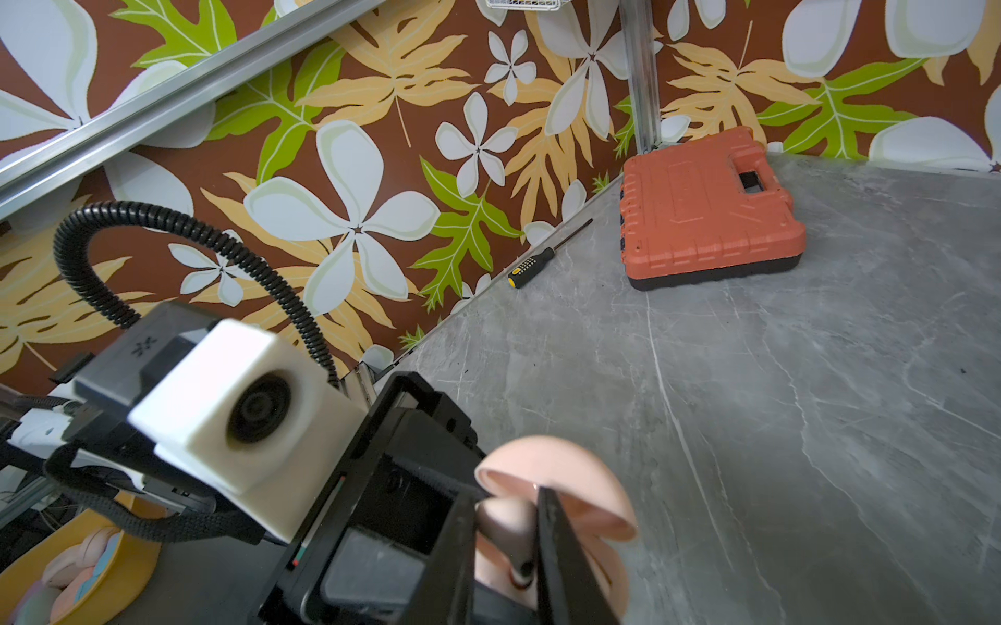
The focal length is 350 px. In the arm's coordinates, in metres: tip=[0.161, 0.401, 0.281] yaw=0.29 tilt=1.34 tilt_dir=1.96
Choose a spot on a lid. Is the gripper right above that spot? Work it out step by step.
Lid: pixel (564, 475)
Where the gripper would land: (512, 524)
Gap right in the picture: about 0.018 m
Gap up in the picture: about 0.007 m
Picture right, in the arm's axes = (cos(yaw), sin(yaw)) = (cos(0.29), sin(0.29)) = (0.958, 0.286)
Picture up, in the arm's axes = (-sin(yaw), cos(yaw)) = (-0.286, 0.958)
Move = gap right * picture right + gap up * picture up = 0.018 * (0.958, 0.286) + 0.007 * (-0.286, 0.958) = (0.015, 0.012) m
Target = tip + move = (0.161, 0.401) + (0.015, 0.012) = (0.176, 0.413) m
Distance to move = sqrt(0.015^2 + 0.012^2) = 0.019 m
Lined up (within 0.02 m)? 0.019 < 0.02, so yes
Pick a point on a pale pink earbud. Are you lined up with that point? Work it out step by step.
Pale pink earbud: pixel (507, 527)
Where the gripper would land: (512, 524)
Gap right in the picture: about -0.001 m
Gap up in the picture: about -0.001 m
Picture right, in the arm's axes = (cos(yaw), sin(yaw)) = (cos(0.29), sin(0.29)) = (0.958, 0.286)
Picture up, in the arm's axes = (-sin(yaw), cos(yaw)) = (-0.286, 0.958)
Move = gap right * picture right + gap up * picture up = -0.001 * (0.958, 0.286) + (-0.001) * (-0.286, 0.958) = (-0.001, -0.001) m
Target = tip + move = (0.161, 0.401) + (-0.001, -0.001) = (0.160, 0.400) m
Distance to move = sqrt((-0.001)^2 + (-0.001)^2) = 0.001 m
Lined up (within 0.02 m)? 0.001 < 0.02, so yes
